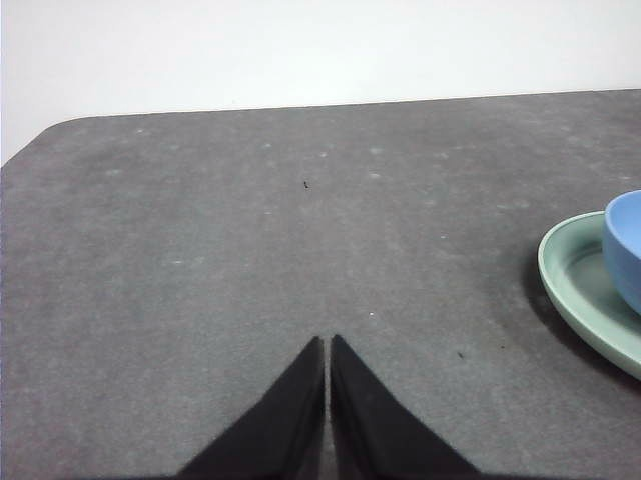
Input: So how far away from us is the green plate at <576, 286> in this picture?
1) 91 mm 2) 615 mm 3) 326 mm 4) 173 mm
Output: 3
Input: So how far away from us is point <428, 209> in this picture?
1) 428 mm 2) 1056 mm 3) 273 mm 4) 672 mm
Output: 1
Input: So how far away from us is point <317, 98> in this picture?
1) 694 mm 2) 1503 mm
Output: 1
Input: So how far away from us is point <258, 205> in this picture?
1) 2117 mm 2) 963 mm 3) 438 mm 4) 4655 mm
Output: 3
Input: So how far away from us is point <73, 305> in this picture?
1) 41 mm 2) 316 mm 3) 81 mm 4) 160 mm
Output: 2
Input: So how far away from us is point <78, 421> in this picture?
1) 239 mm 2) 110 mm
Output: 1
